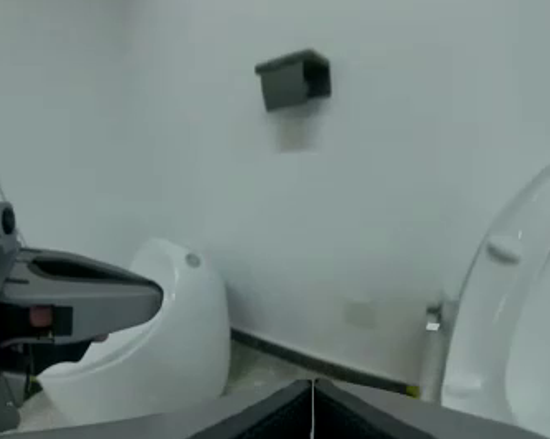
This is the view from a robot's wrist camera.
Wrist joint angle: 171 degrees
**Question:** Which of these two is further from the camera: the dark wall bracket at pixel (294, 81), the surface at (420, 106)?
**Answer:** The dark wall bracket at pixel (294, 81).

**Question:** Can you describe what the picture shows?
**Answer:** A tilted view of a restroom with white ceramic fixtures, a pale wall with a dark box-shaped fitting on it, and grey and black robot parts at the edges.

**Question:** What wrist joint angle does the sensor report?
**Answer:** 171 degrees

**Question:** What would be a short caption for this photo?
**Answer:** Robot gripper in a restroom

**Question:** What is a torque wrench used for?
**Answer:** It is used to tighten a bolt or nut to a specific torque.

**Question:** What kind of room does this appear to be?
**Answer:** It appears to be a restroom with pale walls.

